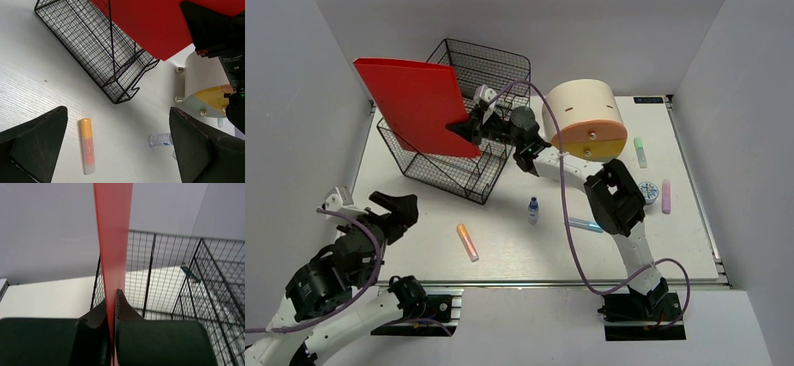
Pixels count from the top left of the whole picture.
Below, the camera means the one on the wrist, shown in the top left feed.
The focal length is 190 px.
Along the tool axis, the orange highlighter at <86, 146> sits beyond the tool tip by 8 centimeters.
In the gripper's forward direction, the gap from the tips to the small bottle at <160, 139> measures 13 centimeters.
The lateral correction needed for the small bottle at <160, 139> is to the right.
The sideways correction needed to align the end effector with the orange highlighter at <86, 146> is 8 centimeters left.
